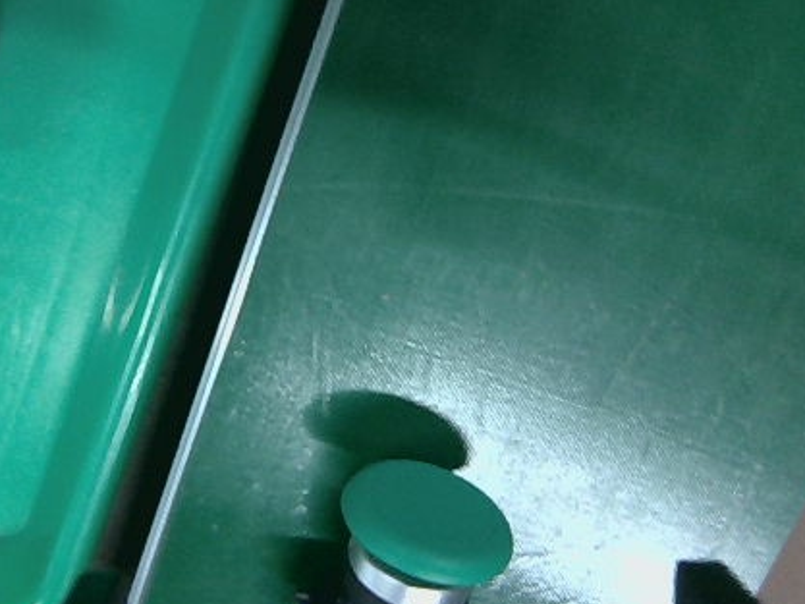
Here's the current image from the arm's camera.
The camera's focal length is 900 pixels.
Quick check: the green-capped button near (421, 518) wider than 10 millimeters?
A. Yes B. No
A. Yes
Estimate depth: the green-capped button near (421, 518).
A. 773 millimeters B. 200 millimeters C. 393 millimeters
B. 200 millimeters
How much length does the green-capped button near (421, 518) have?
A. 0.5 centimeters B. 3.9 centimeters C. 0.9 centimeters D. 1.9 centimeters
B. 3.9 centimeters
